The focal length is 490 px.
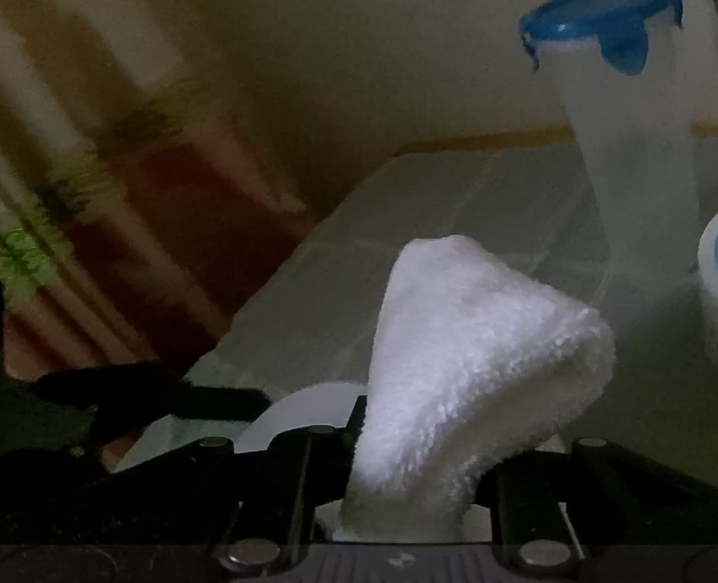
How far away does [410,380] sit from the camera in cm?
8.9

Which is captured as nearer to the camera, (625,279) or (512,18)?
(625,279)

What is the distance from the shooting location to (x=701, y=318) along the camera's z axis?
9.00 inches

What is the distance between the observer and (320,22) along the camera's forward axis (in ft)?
1.675

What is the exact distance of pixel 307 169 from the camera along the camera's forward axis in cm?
70.7

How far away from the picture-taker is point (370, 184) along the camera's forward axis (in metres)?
0.559

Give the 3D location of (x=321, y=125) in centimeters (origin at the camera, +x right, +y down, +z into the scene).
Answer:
(-5.2, -21.9, 63.2)

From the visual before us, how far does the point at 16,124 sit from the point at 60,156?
0.064 meters

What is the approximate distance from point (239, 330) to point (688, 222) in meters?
0.376

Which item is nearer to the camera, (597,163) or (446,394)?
(446,394)

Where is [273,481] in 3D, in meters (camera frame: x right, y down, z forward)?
(-0.014, 0.030, 0.074)

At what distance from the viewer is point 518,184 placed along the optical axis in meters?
0.418

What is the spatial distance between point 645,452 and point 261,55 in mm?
622

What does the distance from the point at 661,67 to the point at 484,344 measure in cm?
18.4

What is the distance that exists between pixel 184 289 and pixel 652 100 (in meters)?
0.503

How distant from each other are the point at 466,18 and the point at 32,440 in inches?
18.23

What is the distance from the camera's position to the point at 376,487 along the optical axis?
83 millimetres

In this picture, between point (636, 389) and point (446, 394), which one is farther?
point (636, 389)

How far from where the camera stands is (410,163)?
555mm

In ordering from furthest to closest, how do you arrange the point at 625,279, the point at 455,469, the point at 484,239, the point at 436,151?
the point at 436,151 → the point at 484,239 → the point at 625,279 → the point at 455,469

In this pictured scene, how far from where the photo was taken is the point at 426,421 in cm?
8.2

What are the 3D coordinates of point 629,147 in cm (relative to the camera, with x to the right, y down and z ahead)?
(13.6, -7.4, 21.6)

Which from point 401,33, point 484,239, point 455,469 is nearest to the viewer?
point 455,469
